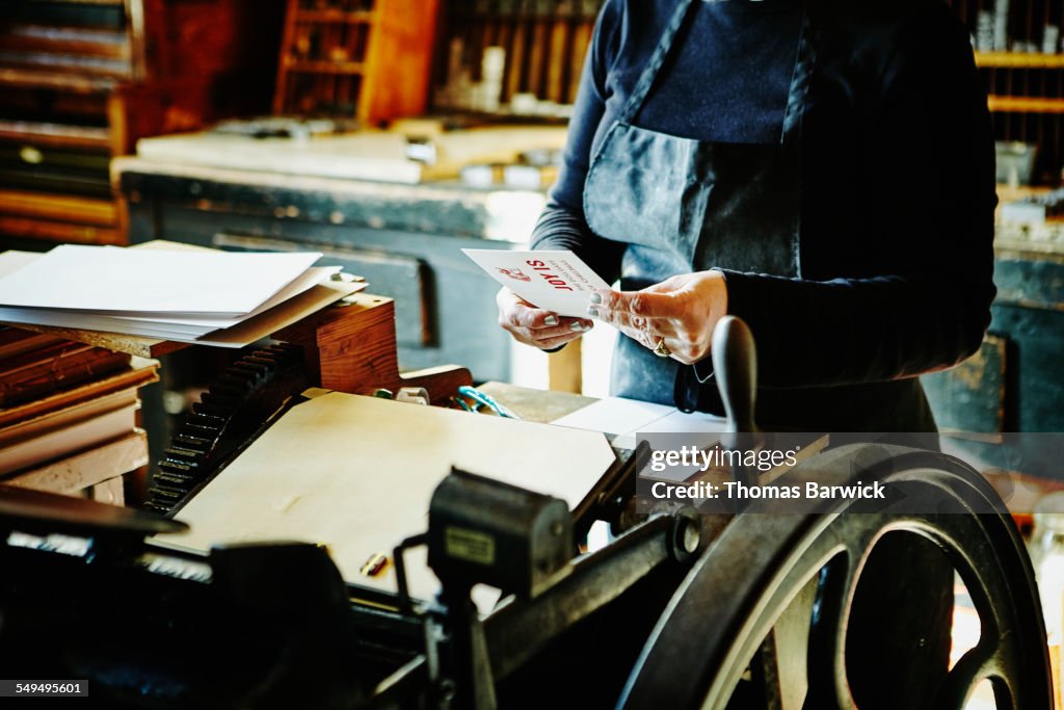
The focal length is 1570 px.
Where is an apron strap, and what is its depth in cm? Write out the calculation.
Position in the image: (799, 83)
Opposite edges: (790, 143), (807, 3)
Size in the image = √((807 - 790)² + (143 - 3)²) = 141 px
Physical size ≈ 16.7 cm
Depth = focal length · physical size / size in the image = 1570 · 16.7 / 141 = 186.0 cm
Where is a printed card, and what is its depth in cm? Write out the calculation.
Position in the image: (542, 278)
Opposite edges: (461, 251), (608, 287)
Size in the image = √((608 - 461)² + (287 - 251)²) = 151 px
Physical size ≈ 16.1 cm
Depth = focal length · physical size / size in the image = 1570 · 16.1 / 151 = 167.4 cm
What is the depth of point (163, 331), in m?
1.62
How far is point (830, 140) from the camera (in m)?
1.84
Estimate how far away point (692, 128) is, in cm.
196.0
